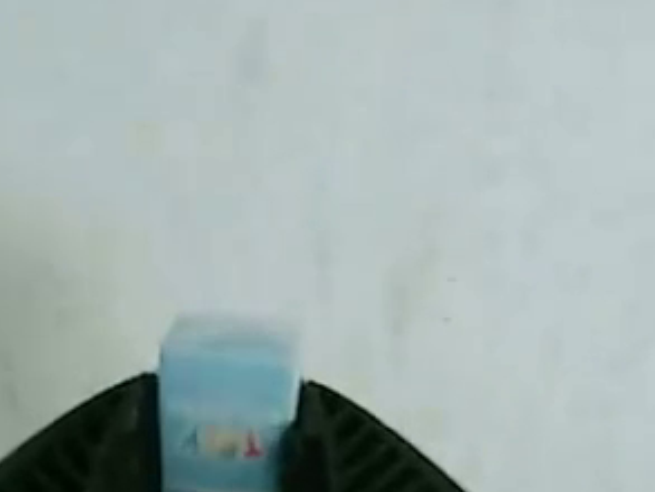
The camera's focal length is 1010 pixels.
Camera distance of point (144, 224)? about 0.260m
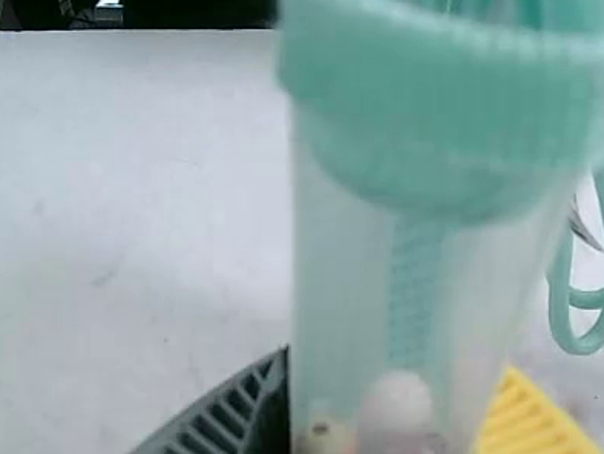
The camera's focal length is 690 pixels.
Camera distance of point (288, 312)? about 0.296m
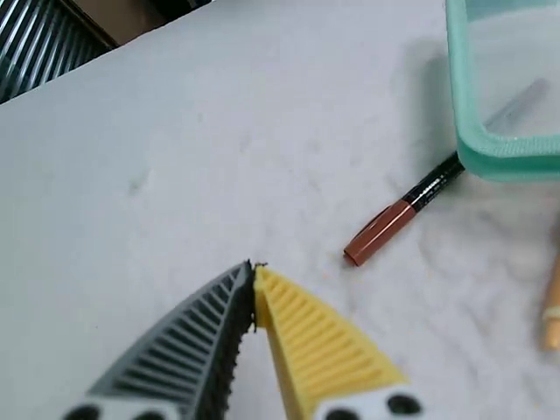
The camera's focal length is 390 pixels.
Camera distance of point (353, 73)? about 0.270m
